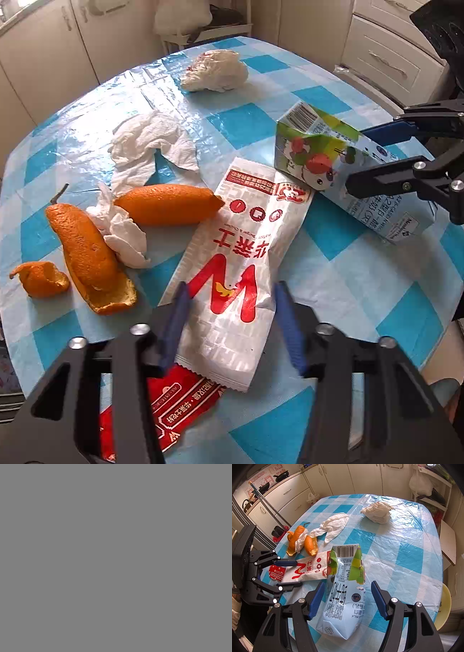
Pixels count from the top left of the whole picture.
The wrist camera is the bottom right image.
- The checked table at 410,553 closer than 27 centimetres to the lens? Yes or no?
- Yes.
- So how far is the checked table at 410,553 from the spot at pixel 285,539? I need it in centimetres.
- 38.5 centimetres.
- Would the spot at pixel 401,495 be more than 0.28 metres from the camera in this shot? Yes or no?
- Yes.
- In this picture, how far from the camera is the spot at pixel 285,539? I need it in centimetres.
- 26.9 centimetres.
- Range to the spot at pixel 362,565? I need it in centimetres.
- 11.4 centimetres.
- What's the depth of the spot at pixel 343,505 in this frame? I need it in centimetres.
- 27.5 centimetres.
